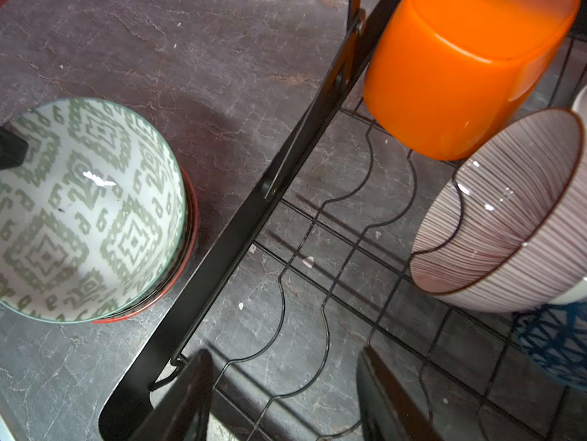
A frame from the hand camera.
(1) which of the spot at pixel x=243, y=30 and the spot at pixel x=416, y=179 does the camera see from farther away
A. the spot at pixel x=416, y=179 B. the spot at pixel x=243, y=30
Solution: B
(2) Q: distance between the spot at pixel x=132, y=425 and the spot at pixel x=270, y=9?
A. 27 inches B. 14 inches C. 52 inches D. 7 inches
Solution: B
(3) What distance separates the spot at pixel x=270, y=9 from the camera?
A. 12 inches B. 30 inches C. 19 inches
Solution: A
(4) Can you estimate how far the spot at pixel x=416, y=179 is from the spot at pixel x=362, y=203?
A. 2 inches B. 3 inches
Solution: A
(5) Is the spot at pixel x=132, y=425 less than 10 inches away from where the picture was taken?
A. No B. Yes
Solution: B
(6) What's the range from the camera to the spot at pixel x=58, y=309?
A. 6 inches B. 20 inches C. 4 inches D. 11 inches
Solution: A
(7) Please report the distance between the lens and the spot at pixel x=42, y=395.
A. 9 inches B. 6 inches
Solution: A
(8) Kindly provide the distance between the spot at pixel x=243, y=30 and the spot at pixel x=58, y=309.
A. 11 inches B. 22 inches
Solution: A
